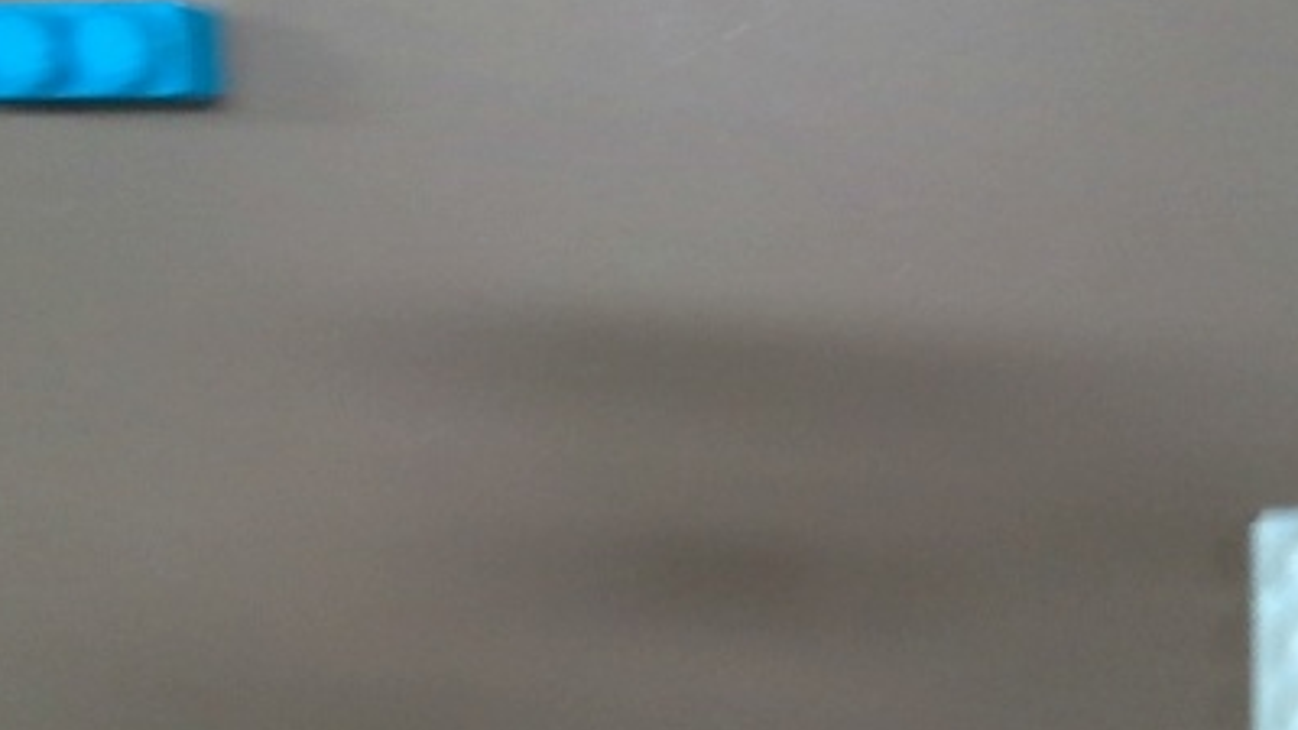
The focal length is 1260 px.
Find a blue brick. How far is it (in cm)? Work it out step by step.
Location: (8, 50)
Edges: (48, 1), (48, 102)
Size in pixels = 102 - 1 = 101 px
Actual size ≈ 3.3 cm
Distance from the camera = focal length × actual size / size in pixels = 1260 × 3.3 / 101 = 41.2 cm
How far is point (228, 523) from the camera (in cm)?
49.1
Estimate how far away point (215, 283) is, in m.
0.47
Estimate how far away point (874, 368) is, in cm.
46.8
